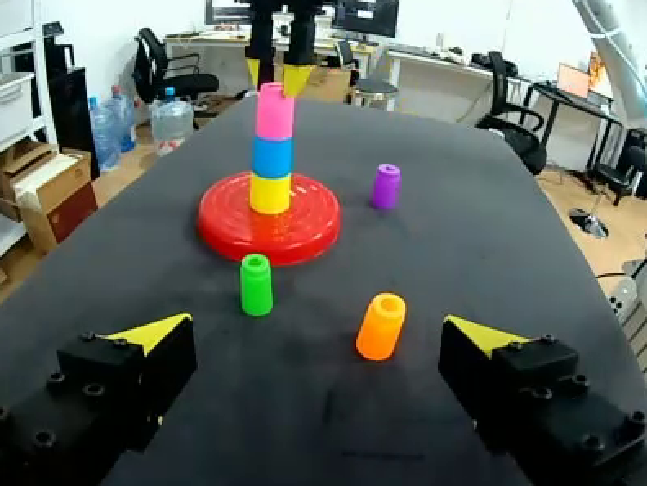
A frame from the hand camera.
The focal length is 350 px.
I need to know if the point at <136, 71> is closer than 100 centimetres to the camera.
No.
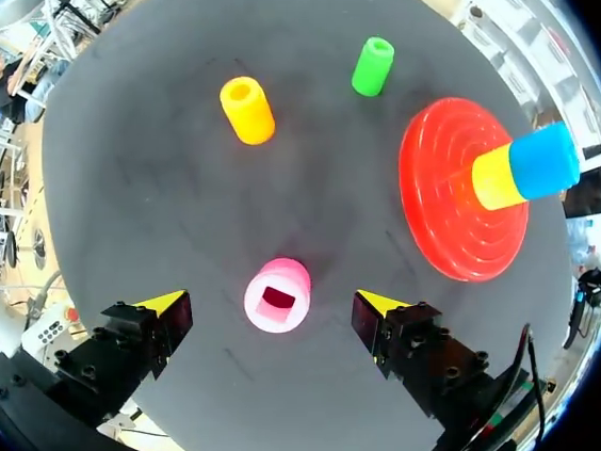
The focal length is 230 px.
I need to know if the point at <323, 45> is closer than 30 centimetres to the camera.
Yes.
